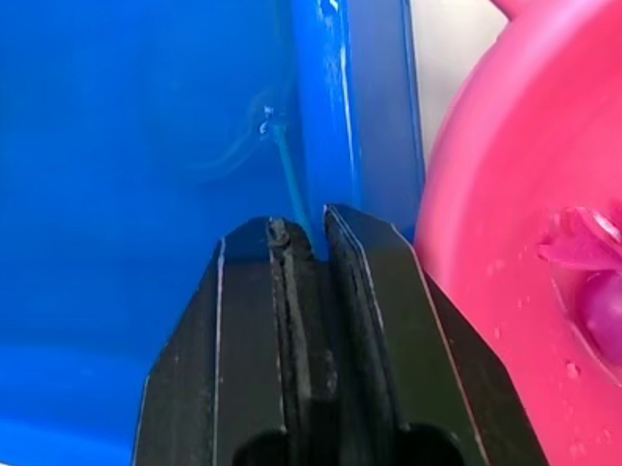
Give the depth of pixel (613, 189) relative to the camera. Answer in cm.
Approx. 14.4 centimeters.
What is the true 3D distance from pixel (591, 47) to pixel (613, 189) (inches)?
Approx. 2.4 inches.
